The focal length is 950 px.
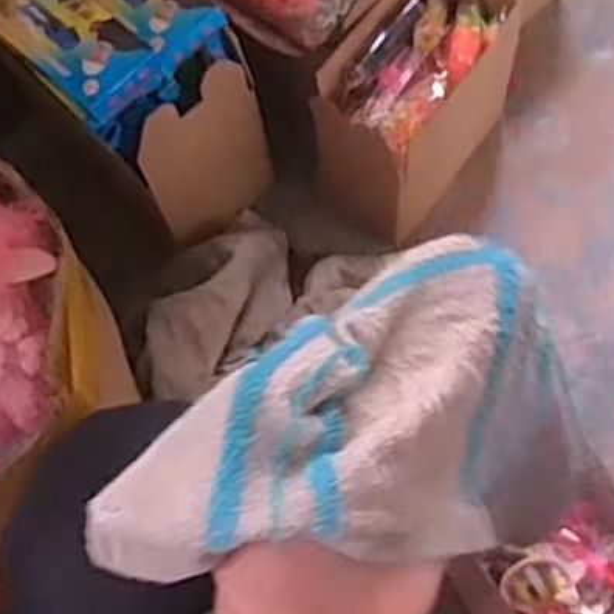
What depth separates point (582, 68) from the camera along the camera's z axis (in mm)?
1012

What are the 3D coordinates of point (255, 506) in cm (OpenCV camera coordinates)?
(-1.5, 5.9, 29.1)

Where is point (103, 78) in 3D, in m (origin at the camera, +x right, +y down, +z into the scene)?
(-0.155, -0.176, 0.724)

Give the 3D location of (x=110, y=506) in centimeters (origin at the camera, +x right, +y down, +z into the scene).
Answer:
(-6.1, 6.2, 30.9)

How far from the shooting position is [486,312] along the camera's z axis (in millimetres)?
332

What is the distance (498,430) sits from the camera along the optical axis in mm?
349

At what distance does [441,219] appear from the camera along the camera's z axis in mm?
943

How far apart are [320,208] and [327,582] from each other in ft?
2.179

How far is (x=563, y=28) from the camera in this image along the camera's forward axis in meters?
1.035

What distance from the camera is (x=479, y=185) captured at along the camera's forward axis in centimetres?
96.7

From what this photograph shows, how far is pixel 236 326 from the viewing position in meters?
0.812

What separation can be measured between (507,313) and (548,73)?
75.1 cm

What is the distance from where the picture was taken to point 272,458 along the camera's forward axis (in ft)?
0.980

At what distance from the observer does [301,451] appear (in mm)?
303

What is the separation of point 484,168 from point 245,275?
0.976 feet
